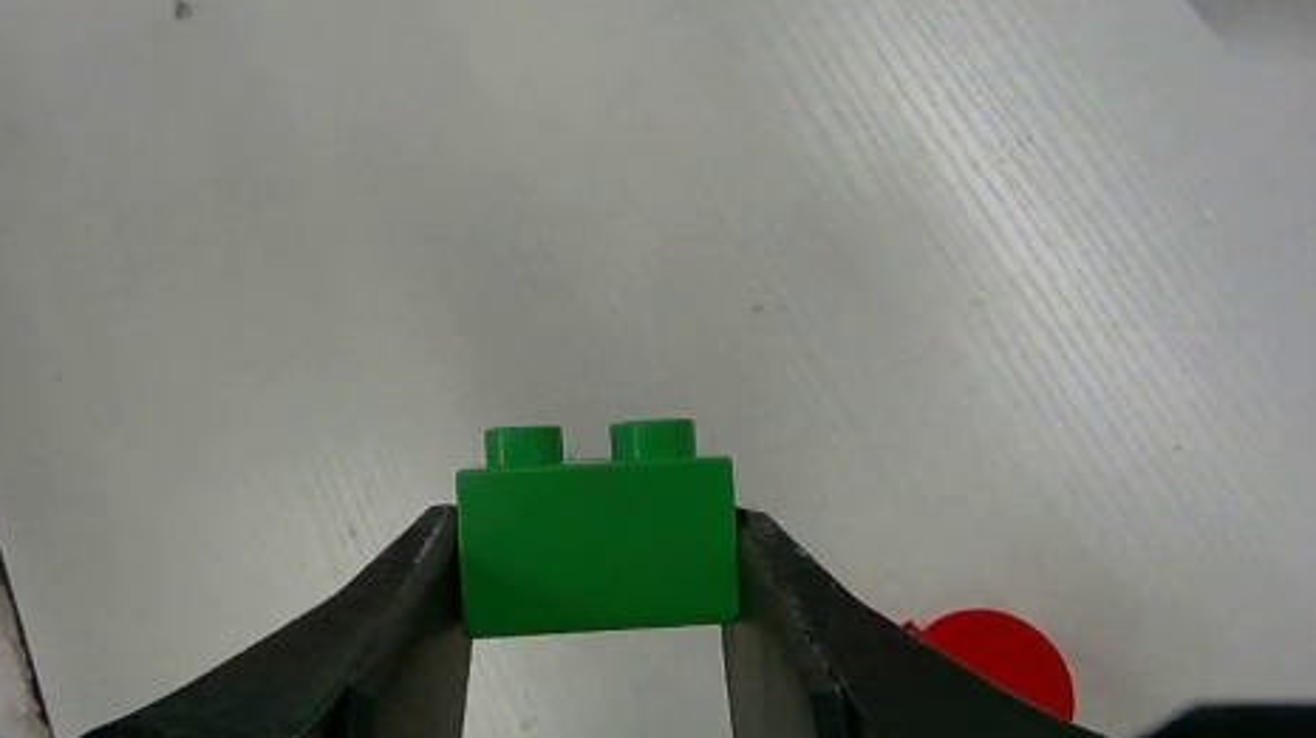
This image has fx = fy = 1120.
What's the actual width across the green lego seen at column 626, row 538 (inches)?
0.7
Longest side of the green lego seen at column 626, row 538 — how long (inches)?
1.2
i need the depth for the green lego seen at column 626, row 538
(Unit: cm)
12.4
